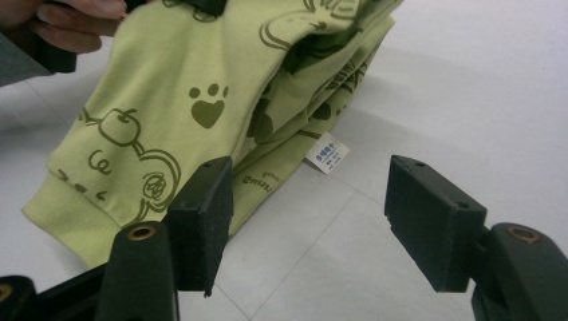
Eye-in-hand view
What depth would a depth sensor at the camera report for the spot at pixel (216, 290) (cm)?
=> ~15 cm
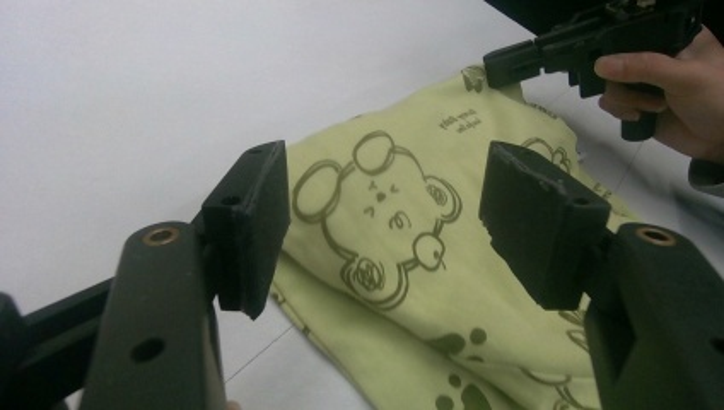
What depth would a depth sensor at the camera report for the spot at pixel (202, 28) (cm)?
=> ~28 cm
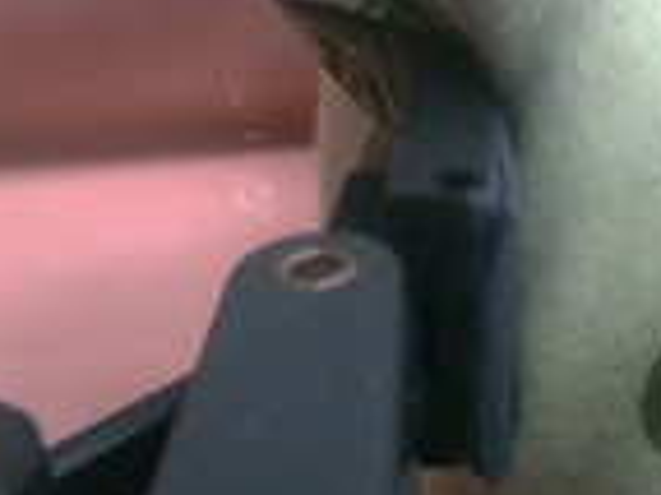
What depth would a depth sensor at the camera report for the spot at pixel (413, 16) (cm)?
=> ~11 cm
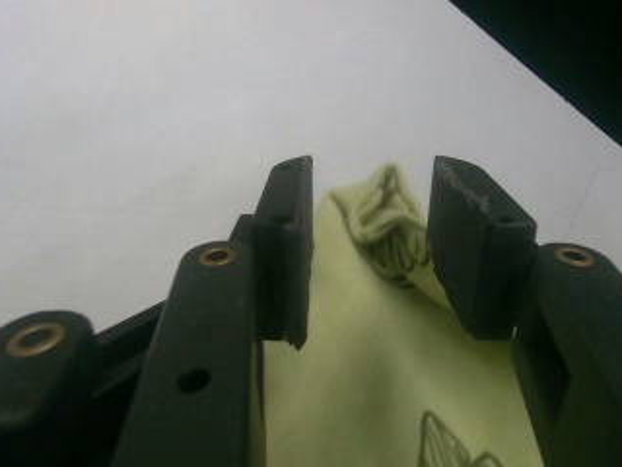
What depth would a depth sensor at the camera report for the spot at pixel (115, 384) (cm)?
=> ~6 cm
